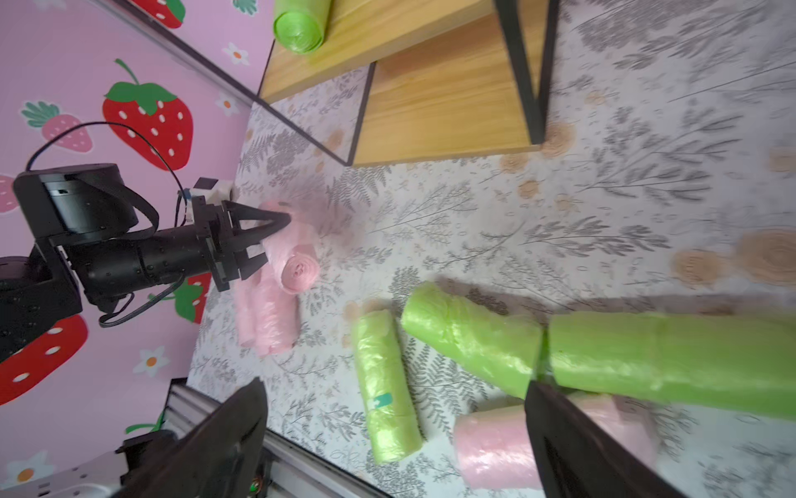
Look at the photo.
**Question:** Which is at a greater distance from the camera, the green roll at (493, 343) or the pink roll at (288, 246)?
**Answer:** the pink roll

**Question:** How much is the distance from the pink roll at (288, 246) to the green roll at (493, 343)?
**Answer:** 0.244 metres

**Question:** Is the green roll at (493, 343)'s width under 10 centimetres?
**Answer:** yes

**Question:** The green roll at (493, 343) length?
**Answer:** 0.128 metres

